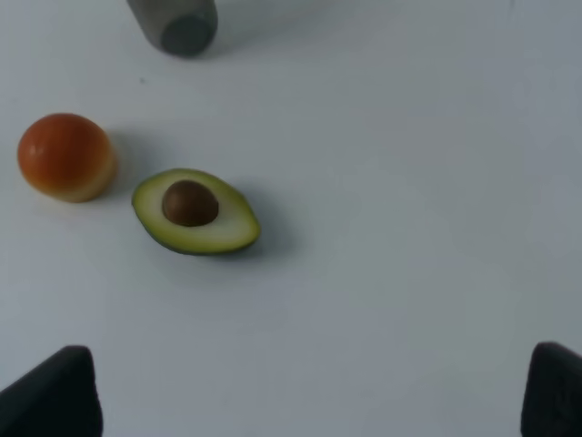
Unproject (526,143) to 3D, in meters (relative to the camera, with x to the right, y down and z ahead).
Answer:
(0.178, -0.059, 0.415)

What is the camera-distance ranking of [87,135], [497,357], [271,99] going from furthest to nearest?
1. [271,99]
2. [87,135]
3. [497,357]

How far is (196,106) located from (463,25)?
9.19 inches

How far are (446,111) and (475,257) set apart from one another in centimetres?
12.2

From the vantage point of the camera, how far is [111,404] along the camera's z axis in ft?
1.204

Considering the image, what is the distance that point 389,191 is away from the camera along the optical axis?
41.1 centimetres

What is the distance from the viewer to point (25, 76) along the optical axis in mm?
493

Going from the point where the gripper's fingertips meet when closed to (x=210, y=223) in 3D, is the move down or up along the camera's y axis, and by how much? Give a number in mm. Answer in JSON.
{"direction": "up", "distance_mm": 30}

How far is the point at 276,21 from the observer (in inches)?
19.21

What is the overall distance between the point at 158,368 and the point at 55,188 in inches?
5.92

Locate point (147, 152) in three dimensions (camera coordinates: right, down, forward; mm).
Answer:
(-115, -57, 447)

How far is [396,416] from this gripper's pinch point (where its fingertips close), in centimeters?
25.3

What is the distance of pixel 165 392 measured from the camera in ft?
1.203

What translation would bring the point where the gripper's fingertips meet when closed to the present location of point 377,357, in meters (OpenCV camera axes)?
(0.054, 0.058, 0.243)

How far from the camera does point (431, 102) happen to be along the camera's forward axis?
0.438 metres

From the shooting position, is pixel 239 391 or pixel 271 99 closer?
pixel 239 391

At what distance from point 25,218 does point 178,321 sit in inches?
6.11

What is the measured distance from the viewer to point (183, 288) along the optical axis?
0.396 metres

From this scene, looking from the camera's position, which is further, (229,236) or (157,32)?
(157,32)

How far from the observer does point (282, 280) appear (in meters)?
0.391

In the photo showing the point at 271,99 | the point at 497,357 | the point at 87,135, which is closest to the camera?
the point at 497,357

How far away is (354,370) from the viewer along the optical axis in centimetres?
36.1

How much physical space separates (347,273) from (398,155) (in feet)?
0.339

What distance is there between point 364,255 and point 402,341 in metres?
0.066

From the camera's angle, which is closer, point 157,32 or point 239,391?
point 239,391

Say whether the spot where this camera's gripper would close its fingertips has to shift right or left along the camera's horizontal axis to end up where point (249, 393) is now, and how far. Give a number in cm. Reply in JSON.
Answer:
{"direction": "left", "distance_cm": 3.1}

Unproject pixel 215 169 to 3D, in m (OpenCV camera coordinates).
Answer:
(-0.058, -0.042, 0.434)
